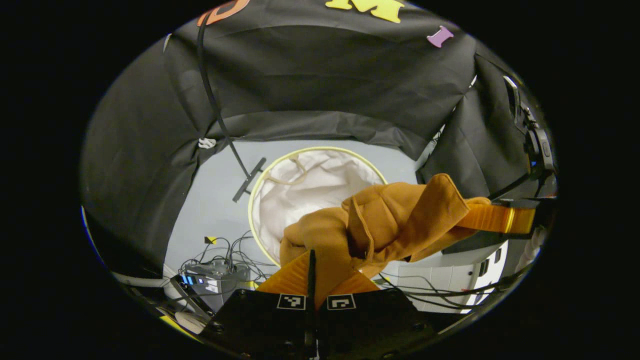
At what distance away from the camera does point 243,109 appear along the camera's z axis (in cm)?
71.4

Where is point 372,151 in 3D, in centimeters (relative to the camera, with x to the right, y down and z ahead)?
(33.7, -22.9, 96.1)

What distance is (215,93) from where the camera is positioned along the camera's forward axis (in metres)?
0.571

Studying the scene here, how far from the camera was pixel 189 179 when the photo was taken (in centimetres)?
72.7

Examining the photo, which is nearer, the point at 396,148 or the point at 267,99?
the point at 267,99

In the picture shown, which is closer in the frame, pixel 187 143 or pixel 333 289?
pixel 333 289

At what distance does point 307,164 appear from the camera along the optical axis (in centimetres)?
44.4

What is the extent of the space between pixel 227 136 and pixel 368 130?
0.788 metres

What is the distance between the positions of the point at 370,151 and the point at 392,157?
0.529 feet

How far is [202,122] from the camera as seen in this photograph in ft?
2.170

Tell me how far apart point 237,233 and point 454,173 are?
3.931 ft

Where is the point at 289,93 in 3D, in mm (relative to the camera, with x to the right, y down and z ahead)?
(-148, -510, 675)

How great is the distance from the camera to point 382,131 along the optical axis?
36.56 inches

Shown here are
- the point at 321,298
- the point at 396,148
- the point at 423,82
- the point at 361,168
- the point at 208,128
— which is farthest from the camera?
the point at 396,148

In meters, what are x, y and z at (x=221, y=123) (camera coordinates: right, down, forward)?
(-0.336, -0.232, 0.437)

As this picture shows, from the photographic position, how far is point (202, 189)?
0.732m

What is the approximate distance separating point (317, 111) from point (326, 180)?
55.2 centimetres

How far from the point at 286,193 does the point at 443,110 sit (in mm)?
1049

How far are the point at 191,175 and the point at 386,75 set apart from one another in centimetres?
126.1

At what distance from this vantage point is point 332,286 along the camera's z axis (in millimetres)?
83

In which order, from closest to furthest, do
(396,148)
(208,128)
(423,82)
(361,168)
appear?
(361,168), (423,82), (208,128), (396,148)

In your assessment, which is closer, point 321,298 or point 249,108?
point 321,298

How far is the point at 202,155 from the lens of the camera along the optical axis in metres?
0.804
